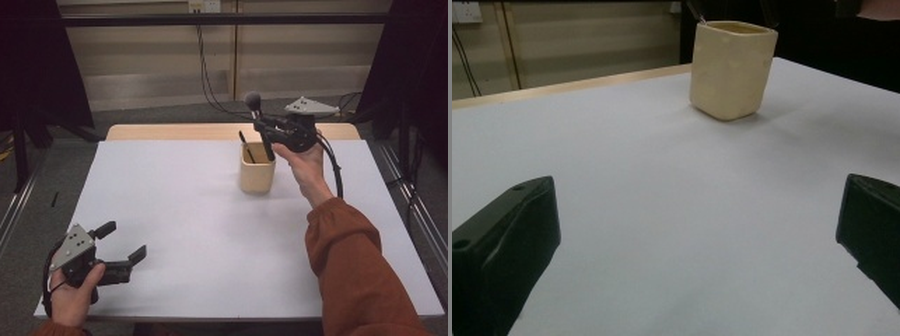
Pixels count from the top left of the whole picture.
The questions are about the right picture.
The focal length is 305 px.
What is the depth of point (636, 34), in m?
1.685
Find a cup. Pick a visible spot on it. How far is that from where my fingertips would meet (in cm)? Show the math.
Where the fingertips would meet: at (693, 188), depth ≈ 11.4 cm
Cup: at (732, 68), depth ≈ 35.3 cm
Forward = object depth − fingertip depth = 35.3 − 11.4 = 23.9 cm
Right of the fingertips ≈ 6.6 cm
Down from the fingertips ≈ -12.5 cm
Straight-line distance = √(forward² + right² + down²) = √(23.9² + 6.6² + (-12.5)²) = 27.8 cm
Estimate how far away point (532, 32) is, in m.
1.356
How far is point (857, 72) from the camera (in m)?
0.938
